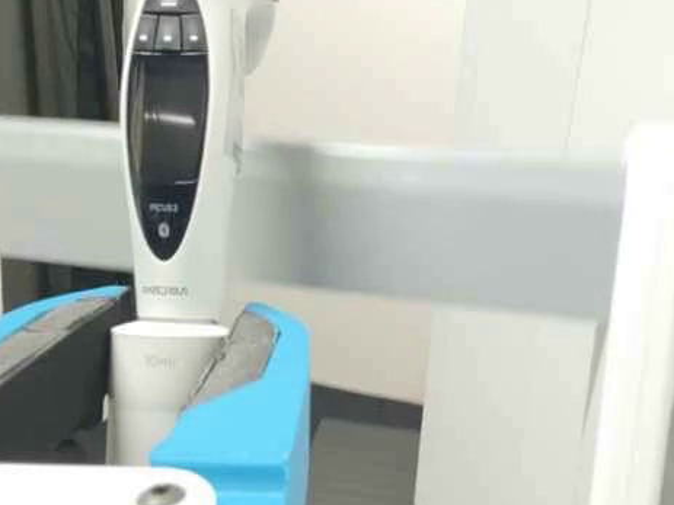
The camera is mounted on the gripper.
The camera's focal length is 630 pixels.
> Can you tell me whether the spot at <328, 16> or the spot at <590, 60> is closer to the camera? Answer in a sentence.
Of the spot at <328, 16> and the spot at <590, 60>, the shallower in depth is the spot at <590, 60>.
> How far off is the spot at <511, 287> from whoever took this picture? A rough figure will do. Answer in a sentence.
The spot at <511, 287> appears at a camera distance of 8 inches.
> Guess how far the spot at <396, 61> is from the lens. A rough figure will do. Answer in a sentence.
In this image, the depth of the spot at <396, 61> is roughly 39 inches.
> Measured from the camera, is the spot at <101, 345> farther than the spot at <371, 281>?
No
